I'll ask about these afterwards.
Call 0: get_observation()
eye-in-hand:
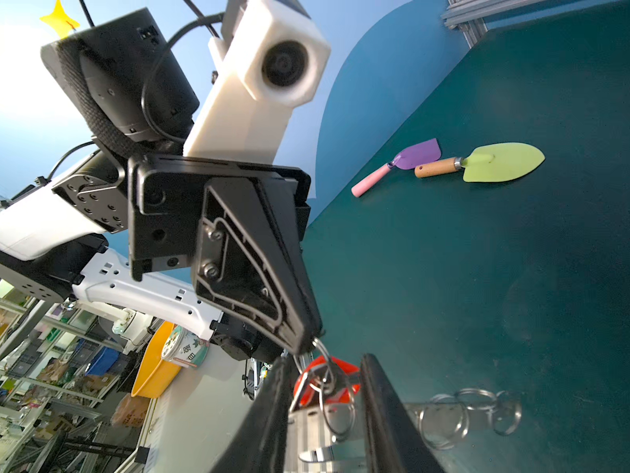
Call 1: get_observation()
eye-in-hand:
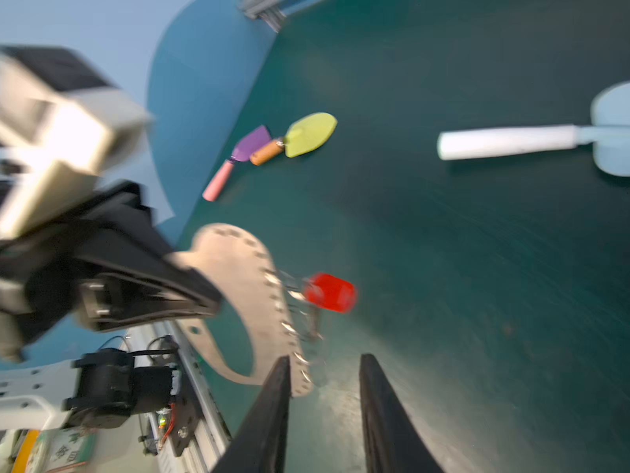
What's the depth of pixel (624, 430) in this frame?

0.163m

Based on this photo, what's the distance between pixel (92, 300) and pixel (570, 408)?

0.310m

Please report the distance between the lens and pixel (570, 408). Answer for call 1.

0.179m

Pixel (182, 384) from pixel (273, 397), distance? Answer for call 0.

0.822m

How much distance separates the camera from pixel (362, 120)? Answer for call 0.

0.664m

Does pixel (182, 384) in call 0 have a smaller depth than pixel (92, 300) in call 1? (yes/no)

no

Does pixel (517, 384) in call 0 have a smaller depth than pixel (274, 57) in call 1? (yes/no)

yes

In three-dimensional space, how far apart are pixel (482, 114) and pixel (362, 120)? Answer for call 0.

0.281m

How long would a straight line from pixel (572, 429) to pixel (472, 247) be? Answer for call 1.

0.128m

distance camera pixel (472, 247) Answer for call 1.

0.242m

